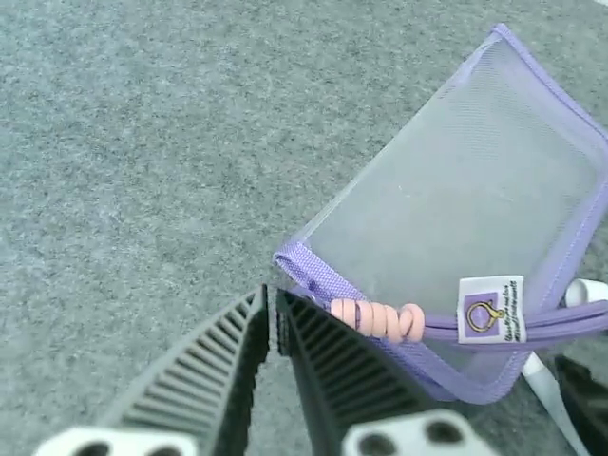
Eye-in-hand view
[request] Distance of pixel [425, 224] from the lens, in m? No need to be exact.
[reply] 0.26m
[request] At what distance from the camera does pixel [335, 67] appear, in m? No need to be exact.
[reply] 0.31m
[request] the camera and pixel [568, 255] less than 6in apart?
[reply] no
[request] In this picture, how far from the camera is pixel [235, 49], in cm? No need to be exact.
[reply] 31cm
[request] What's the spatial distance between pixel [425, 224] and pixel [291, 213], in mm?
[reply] 81mm
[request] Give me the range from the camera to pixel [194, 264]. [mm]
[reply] 233mm
